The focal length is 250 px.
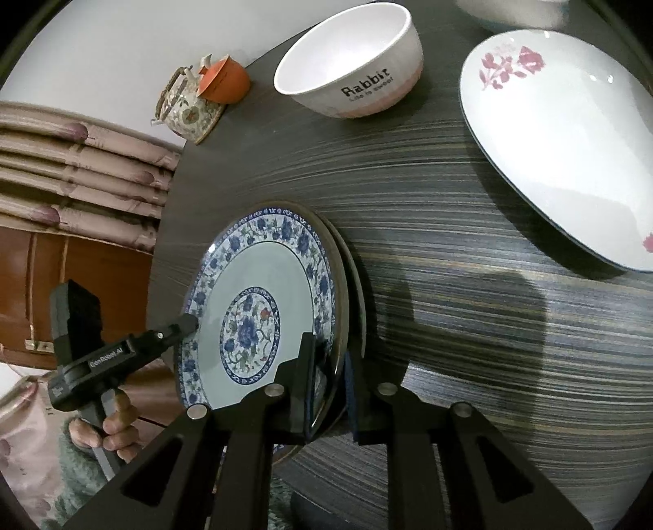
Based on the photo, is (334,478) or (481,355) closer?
(481,355)

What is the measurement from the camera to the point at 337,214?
6.67 inches

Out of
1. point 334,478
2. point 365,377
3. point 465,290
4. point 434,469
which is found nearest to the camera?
point 434,469

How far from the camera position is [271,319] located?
16.5 centimetres

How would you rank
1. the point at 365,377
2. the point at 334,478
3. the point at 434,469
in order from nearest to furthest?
the point at 434,469 → the point at 365,377 → the point at 334,478

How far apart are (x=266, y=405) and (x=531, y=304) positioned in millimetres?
122

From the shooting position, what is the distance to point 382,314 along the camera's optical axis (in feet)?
0.46

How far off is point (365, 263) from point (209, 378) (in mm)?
162

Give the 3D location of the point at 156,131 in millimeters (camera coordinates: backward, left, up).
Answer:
(-622, 590, 505)

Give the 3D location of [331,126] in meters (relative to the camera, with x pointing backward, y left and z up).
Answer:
(-0.191, -0.005, 0.130)

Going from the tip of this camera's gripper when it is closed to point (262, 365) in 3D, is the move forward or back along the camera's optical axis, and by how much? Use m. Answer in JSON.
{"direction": "forward", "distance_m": 0.033}

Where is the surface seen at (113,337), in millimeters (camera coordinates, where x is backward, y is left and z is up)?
(-716, 848, -243)

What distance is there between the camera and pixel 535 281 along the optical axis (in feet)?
0.30

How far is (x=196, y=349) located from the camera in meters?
0.20

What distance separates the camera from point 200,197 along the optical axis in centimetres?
32.6

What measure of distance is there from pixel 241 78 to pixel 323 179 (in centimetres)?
29.5

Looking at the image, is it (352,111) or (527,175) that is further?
(352,111)

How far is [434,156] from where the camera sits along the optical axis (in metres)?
0.13

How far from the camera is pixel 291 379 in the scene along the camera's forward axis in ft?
0.29

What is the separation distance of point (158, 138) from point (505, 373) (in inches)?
41.40

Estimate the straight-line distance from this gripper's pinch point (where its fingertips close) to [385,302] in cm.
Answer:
4.0

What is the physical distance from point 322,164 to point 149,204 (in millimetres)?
878

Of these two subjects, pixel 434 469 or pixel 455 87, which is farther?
pixel 455 87

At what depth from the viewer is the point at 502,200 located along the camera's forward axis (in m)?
0.11

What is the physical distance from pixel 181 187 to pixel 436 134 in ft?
1.46

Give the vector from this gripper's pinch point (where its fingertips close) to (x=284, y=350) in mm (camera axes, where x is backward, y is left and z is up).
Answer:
(-22, 27, -9)

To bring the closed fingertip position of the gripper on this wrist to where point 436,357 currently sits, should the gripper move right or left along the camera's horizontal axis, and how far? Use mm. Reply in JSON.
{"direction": "right", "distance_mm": 56}
